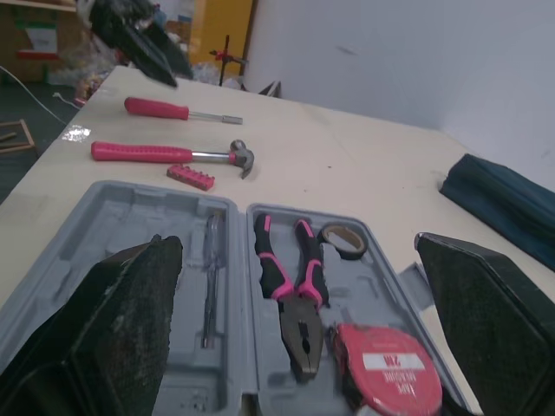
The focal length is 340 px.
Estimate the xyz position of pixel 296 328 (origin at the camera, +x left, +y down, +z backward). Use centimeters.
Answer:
(-1.3, 7.2, -21.1)

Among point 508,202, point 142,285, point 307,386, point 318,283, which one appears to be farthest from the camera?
point 508,202

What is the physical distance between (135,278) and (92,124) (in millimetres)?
411

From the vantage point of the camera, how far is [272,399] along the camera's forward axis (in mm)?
175

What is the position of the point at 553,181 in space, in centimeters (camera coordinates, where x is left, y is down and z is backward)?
(-51.0, -5.4, -61.3)

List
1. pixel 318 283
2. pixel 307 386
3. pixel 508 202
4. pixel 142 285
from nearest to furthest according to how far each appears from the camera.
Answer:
pixel 142 285, pixel 307 386, pixel 318 283, pixel 508 202

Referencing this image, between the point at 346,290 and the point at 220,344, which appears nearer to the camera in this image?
the point at 220,344

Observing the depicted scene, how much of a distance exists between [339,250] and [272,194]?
0.362 feet

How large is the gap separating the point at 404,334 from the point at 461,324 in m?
0.156

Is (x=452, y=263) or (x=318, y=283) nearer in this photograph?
(x=452, y=263)

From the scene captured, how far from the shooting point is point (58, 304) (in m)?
0.190

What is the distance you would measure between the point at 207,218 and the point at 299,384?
0.510 feet

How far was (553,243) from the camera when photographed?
40.2cm

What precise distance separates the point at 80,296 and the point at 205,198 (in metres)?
0.238

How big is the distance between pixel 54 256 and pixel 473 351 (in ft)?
0.731

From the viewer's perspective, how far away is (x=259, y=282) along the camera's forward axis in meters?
0.239

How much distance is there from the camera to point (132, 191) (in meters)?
0.289

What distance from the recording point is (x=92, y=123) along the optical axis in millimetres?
414

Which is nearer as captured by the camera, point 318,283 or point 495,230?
point 318,283

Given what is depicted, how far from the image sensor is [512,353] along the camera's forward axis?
6.2cm

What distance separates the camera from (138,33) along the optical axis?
0.371 metres

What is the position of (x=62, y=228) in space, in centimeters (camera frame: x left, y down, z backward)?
(14.3, 1.2, -22.9)

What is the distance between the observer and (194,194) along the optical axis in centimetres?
29.7
